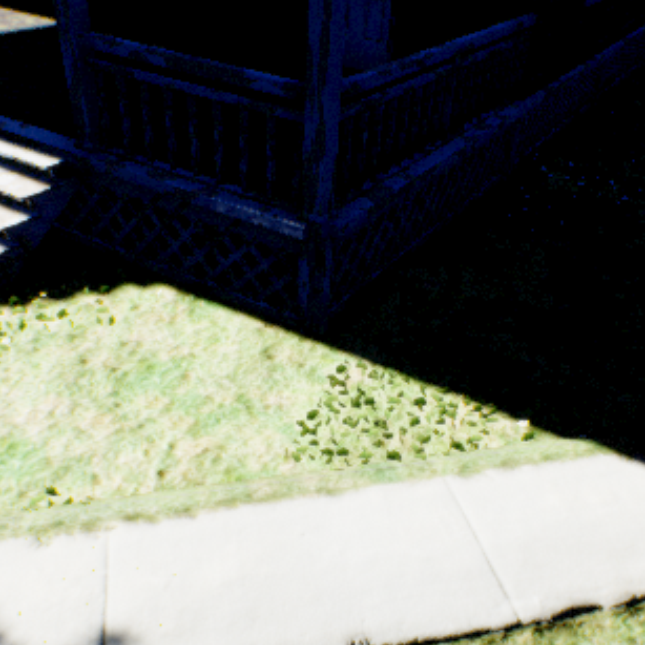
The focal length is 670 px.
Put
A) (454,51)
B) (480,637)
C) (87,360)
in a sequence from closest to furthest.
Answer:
1. (480,637)
2. (87,360)
3. (454,51)

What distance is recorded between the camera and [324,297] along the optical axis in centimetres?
598

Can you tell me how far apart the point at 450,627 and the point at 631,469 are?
79.2 inches

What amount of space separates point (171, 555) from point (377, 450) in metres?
1.69

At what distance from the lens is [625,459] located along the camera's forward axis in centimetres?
477

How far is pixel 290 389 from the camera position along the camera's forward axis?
5440mm

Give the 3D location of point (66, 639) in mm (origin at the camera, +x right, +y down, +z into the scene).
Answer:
(-1337, 1670, 3395)

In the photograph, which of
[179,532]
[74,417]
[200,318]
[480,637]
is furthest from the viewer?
[200,318]

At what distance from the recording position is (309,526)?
13.5 ft

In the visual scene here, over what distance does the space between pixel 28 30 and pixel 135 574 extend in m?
9.88

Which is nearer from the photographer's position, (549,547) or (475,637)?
(475,637)

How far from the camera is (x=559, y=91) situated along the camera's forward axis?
11134mm

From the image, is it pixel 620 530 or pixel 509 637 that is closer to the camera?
pixel 509 637

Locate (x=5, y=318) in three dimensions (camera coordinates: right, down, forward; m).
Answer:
(-2.79, 0.01, 6.11)

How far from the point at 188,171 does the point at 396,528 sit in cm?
375

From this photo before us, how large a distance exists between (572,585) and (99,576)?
2.77m

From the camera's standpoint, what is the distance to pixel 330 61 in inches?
193

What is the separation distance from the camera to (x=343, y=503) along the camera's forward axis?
4288mm

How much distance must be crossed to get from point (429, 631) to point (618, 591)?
3.99ft

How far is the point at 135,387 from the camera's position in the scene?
5.37 meters

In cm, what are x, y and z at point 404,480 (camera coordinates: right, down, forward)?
(57, 110, 448)

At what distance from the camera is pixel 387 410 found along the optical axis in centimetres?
517
